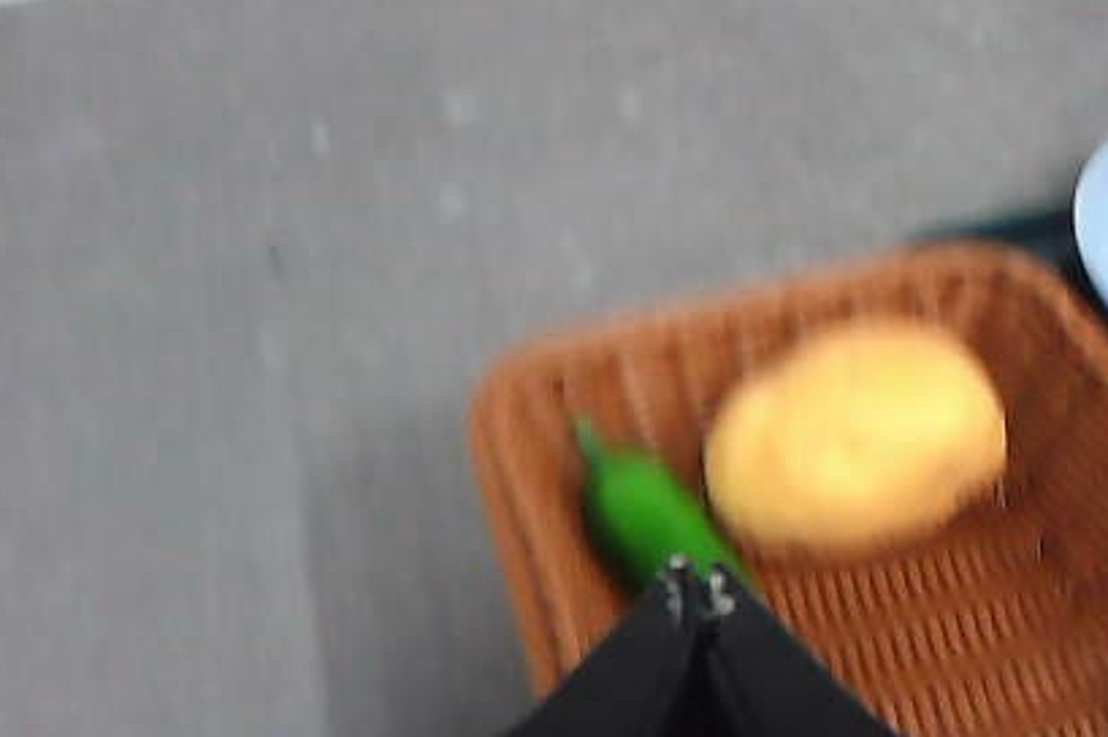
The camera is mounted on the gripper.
A hand reaching in from which edge of the photo is more likely to knock the wicker basket at x=1106, y=646, left or right?
right
In which direction, left or right, would the wicker basket at x=1106, y=646 travel across the frame if it were taken away from the middle?
right
To spot the yellow-brown potato at x=849, y=448 near the beginning of an edge-to-edge sweep of the photo, should the sweep begin at the left or right edge?
right
